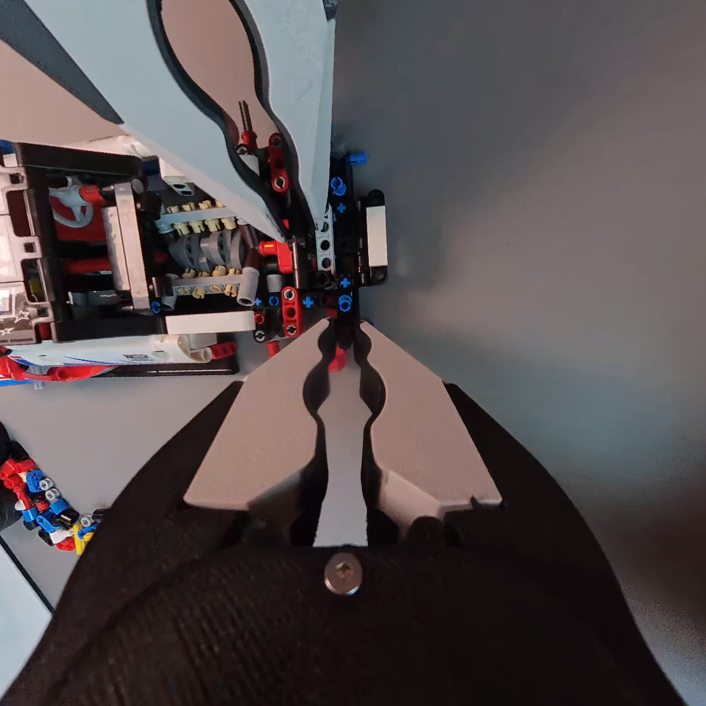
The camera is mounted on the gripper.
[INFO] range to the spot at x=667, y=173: 139 mm
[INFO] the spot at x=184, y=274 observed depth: 149 mm
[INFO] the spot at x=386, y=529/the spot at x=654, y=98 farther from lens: the spot at x=386, y=529
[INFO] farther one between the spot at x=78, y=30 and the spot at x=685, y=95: the spot at x=685, y=95
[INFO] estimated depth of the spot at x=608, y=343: 153 mm
